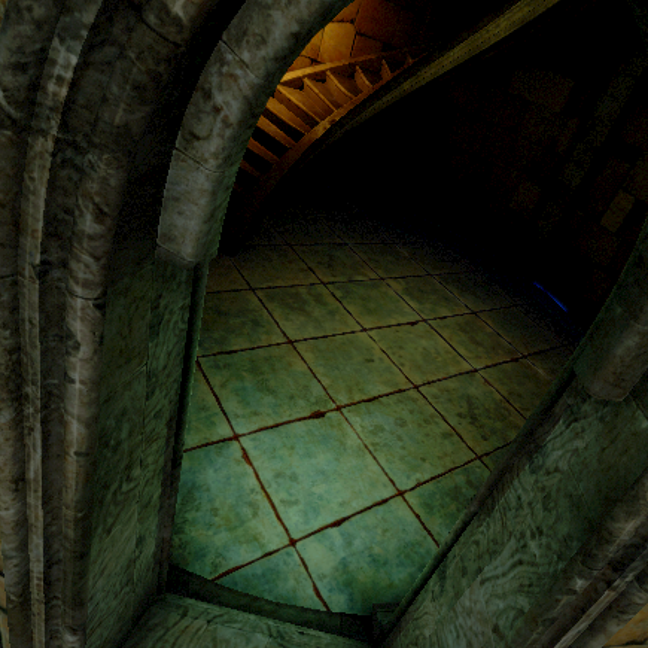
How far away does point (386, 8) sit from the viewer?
335 inches

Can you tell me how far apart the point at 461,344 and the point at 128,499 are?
213 inches

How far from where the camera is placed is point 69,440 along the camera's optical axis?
1.44 meters

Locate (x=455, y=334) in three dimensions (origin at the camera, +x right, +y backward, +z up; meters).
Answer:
(1.96, -6.82, -0.16)

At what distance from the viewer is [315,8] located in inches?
39.7

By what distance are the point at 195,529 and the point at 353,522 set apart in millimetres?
1246

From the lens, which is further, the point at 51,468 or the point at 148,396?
the point at 148,396

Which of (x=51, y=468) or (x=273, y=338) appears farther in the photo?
(x=273, y=338)

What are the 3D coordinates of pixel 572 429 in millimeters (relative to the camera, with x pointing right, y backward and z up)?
(910, -1634, -386)

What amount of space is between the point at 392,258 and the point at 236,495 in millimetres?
5451

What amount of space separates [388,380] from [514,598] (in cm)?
385

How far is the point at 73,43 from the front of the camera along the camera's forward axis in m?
0.92

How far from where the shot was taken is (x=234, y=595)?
131 inches

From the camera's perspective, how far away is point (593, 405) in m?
1.55

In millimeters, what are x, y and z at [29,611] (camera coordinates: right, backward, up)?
(-1093, -1935, -1087)

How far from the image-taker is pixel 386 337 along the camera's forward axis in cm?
633

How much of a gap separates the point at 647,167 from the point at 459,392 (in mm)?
4906

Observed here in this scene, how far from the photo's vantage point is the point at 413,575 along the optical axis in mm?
3707

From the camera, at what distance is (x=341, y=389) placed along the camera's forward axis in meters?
5.28

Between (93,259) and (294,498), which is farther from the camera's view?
(294,498)

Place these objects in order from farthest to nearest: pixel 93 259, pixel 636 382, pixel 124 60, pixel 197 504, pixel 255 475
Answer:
pixel 255 475 → pixel 197 504 → pixel 636 382 → pixel 93 259 → pixel 124 60

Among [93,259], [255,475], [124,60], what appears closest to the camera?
[124,60]

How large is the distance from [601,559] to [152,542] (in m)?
2.09
